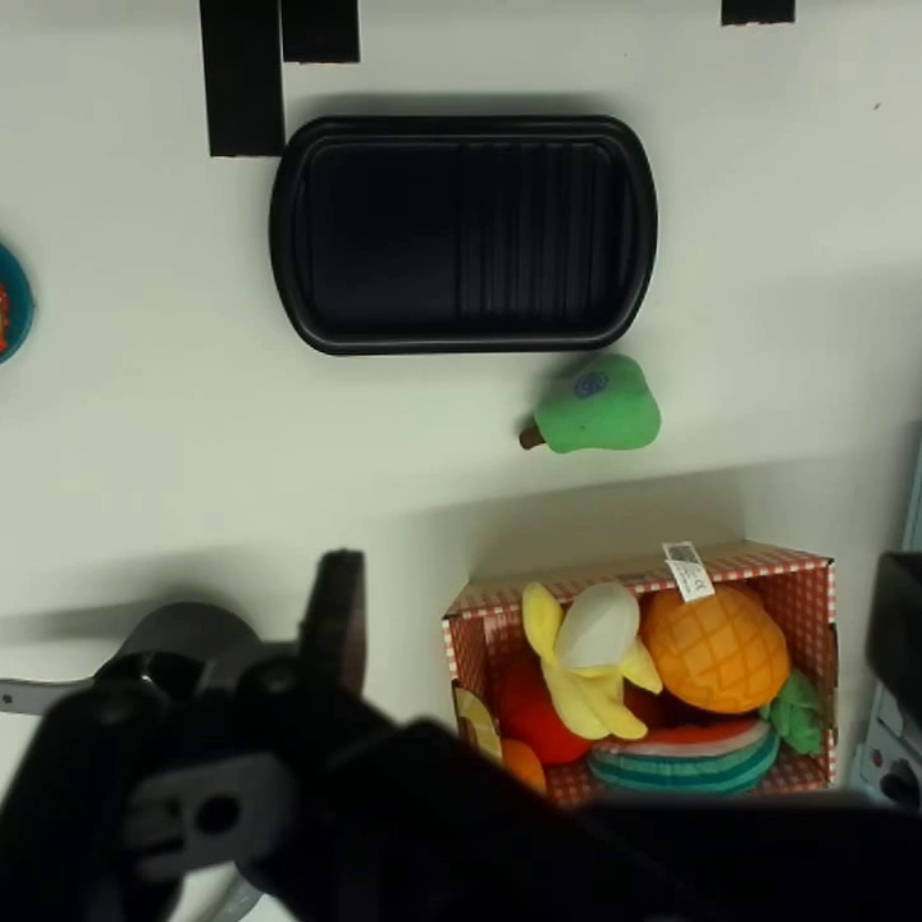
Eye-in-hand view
**Question:** To get the green pear toy near column 596, row 406 onto the pineapple toy near column 717, row 644, is the required image direction down or up?
**Answer:** down

**Question:** The white tag doesn't move. Which way, right or left, does the red toy near column 533, row 731 need to travel in the image to reach it?
**Answer:** right

**Question:** Does the green pear toy near column 596, row 406 exceed the width that fits between gripper fingers opened to 0.12 meters?
**Answer:** no

